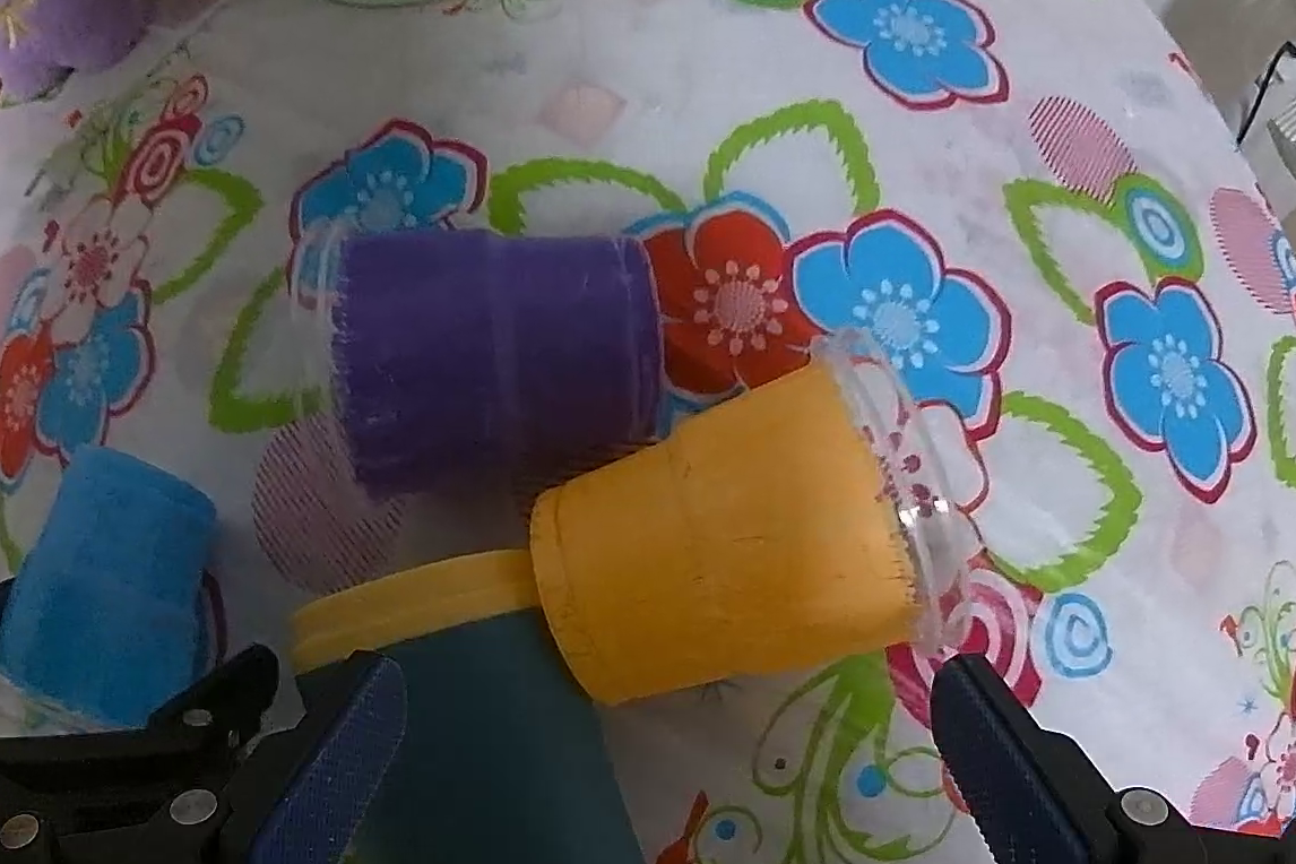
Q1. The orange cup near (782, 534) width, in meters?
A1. approx. 0.057 meters

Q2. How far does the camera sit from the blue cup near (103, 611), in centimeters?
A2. approx. 13.6 centimeters

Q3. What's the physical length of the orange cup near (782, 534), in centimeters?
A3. approx. 8.3 centimeters

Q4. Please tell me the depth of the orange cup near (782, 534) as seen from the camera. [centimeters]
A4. approx. 12.6 centimeters

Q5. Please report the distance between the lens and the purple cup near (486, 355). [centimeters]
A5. approx. 14.2 centimeters

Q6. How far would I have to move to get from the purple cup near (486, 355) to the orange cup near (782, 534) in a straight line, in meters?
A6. approx. 0.071 meters

